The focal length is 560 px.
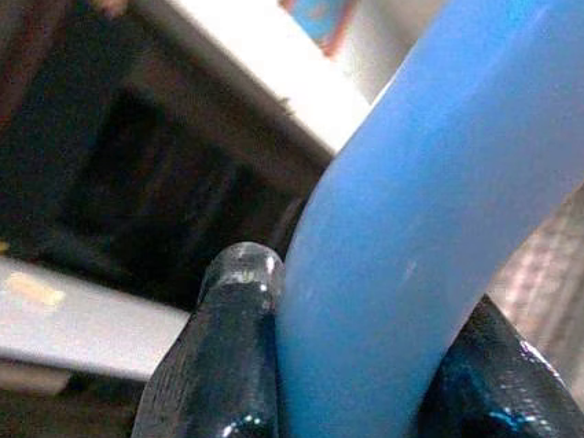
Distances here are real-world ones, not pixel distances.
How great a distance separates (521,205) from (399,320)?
0.018m

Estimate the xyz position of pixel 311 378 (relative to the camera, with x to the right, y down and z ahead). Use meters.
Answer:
(0.002, 0.019, 0.065)

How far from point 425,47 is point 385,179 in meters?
0.016

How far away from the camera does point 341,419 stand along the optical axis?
6.6 cm

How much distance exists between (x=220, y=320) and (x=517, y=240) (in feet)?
0.115

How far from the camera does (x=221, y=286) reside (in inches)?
2.98

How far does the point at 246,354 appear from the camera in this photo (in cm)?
6.1

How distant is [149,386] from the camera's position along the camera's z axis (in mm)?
63

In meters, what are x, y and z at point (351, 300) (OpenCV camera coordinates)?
(0.007, 0.009, 0.061)

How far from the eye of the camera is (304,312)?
0.064 metres

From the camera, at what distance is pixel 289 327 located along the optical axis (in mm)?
66

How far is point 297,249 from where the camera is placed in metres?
0.068

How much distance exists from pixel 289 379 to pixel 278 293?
1.2 cm

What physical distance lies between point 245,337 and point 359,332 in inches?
0.51

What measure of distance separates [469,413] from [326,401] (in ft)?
0.054

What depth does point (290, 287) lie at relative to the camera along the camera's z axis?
0.067 m

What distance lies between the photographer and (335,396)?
0.065m

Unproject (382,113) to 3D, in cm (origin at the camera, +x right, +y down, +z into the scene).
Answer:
(1.0, -1.2, 6.3)
